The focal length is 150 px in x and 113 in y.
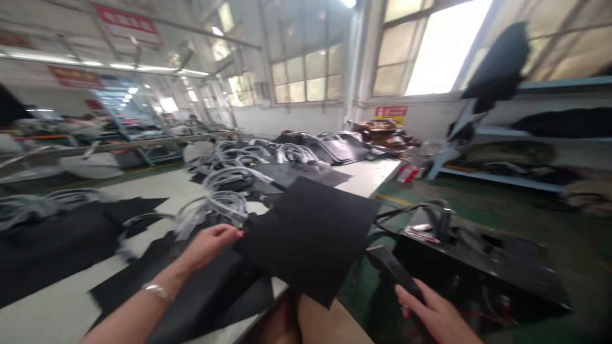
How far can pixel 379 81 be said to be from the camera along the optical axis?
227.4 cm

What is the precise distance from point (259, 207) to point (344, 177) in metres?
0.52

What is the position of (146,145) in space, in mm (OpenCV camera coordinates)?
(-1399, -336, 1304)

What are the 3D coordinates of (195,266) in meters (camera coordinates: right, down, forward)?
(-0.216, 0.238, 0.289)

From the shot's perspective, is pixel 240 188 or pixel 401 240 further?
pixel 240 188

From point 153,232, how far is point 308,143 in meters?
1.10

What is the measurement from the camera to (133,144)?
134.0 cm

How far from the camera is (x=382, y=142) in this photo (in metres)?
1.91

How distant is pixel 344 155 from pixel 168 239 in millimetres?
1102

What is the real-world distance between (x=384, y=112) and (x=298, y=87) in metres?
2.27

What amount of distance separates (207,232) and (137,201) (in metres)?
0.76

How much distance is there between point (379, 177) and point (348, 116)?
89.1 cm

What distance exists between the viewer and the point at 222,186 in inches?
31.67

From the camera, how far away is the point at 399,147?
1.81m

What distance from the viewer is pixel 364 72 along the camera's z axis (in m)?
2.33

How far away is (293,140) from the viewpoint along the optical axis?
1327mm

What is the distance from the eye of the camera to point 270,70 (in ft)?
12.50

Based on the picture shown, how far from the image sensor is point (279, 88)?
3944 millimetres

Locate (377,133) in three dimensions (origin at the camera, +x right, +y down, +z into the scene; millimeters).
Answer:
(944, -730, 2034)
